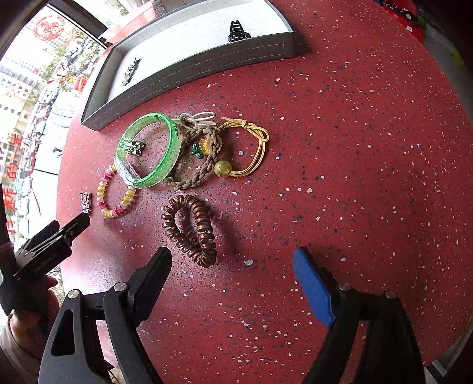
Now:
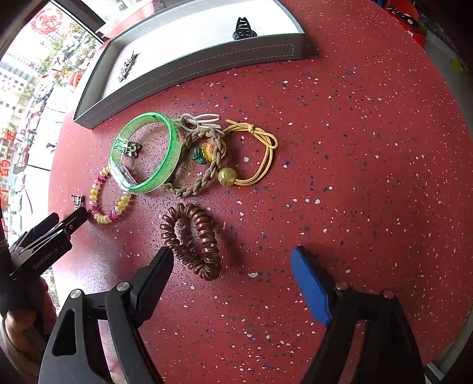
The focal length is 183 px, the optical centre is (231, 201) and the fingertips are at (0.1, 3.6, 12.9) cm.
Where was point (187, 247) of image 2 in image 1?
[186, 236]
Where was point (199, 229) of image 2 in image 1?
[196, 217]
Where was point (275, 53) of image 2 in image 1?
[267, 52]
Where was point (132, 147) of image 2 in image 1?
[136, 146]
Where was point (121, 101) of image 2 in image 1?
[125, 104]
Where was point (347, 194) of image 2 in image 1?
[340, 183]
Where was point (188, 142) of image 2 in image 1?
[187, 139]
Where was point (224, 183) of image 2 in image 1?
[220, 175]
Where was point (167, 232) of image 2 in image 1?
[168, 222]
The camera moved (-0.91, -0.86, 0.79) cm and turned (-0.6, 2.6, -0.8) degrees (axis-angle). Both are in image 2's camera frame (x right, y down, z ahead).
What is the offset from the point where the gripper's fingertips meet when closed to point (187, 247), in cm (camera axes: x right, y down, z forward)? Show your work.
Same point in image 1: (186, 236)
Lens distortion: too large to triangulate
Depth by eye ≈ 13.0 cm
Right of the camera ≈ -3.3 cm
Down from the camera ≈ 3.4 cm
Offset = (right, down, depth) - fingertips = (-3.3, 3.4, 13.0) - (0.1, 3.6, 12.9) = (-3.4, -0.2, 0.1) cm
Would the fingertips close on that exact spot? maybe
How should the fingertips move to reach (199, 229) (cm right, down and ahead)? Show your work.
Same point in image 1: (196, 217)
Lens distortion: small
With the camera's turn undone = (196, 217) rotated by (0.6, -2.6, 0.8) degrees = (187, 215)
Shift in y = 215 - 229 = -14 px
Pixels from centre = 215 - 201 = 14 px
Depth = (focal length × move down - pixels from centre × move ahead) / shift = (183 × (-0.86) - 14 × 0.79) / (-14) = (-157.38 - 11.06) / (-14) = -168.44 / (-14) = 12.0 cm
Right of the camera = (x - centre x) × depth / focal length = (199 - 231) × 12.0 / 183 = -2.1 cm
Down from the camera = (y - centre y) × depth / focal length = (229 - 201) × 12.0 / 183 = 1.8 cm
Offset = (right, down, depth) - fingertips = (-2.1, 1.8, 12.0) - (0.1, 3.6, 12.9) = (-2.2, -1.8, -0.9) cm
Would the fingertips close on that exact spot? no
